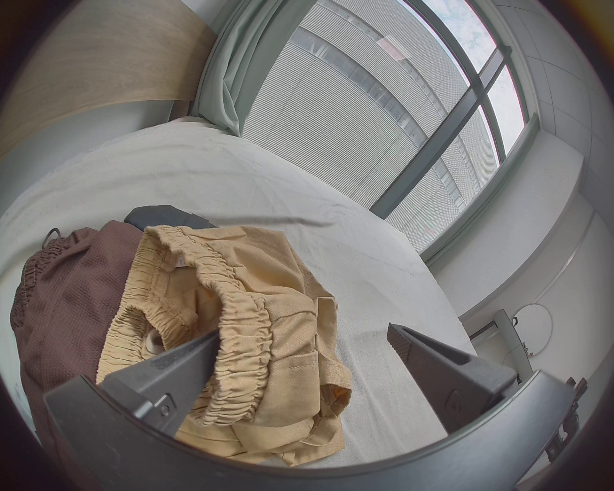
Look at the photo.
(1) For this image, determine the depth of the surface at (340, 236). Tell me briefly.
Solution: Along the camera's viewing axis, the surface at (340, 236) is 55.9 cm out.
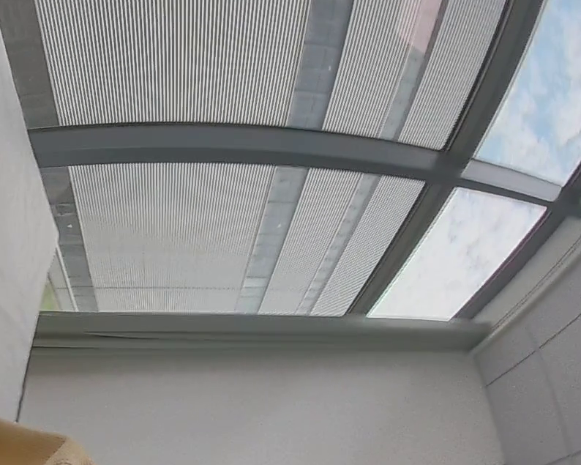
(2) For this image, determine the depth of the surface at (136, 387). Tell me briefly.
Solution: Along the camera's viewing axis, the surface at (136, 387) is 168.2 cm out.
